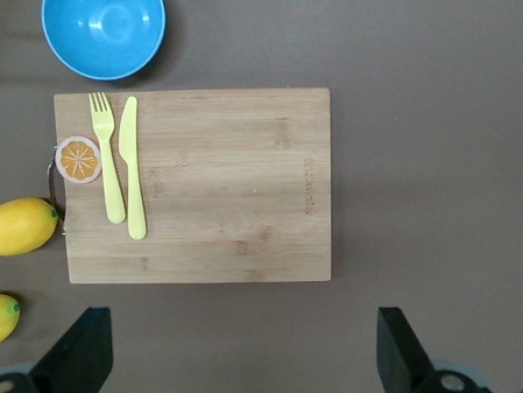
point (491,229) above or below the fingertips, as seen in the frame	Above.
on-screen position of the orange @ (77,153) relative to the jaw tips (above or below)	Above.
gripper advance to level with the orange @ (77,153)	15 in.
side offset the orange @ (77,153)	9 in left.
